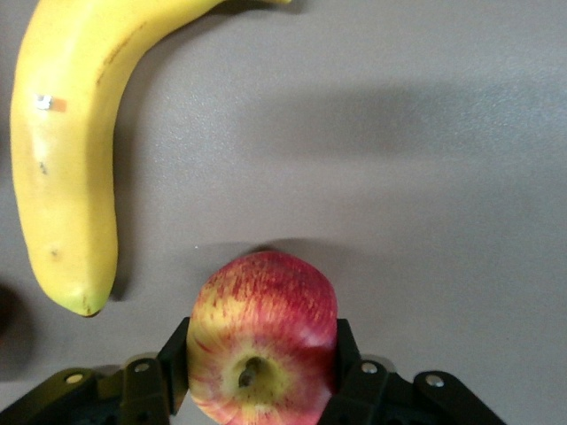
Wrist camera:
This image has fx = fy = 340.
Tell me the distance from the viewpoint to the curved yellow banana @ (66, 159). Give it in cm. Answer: 14.3
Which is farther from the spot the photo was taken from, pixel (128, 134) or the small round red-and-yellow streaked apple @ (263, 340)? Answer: pixel (128, 134)
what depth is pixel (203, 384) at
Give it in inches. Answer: 5.0
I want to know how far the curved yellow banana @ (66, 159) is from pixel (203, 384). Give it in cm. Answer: 10.7
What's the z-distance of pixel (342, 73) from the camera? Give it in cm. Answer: 16.2
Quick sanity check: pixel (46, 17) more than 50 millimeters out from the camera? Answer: yes
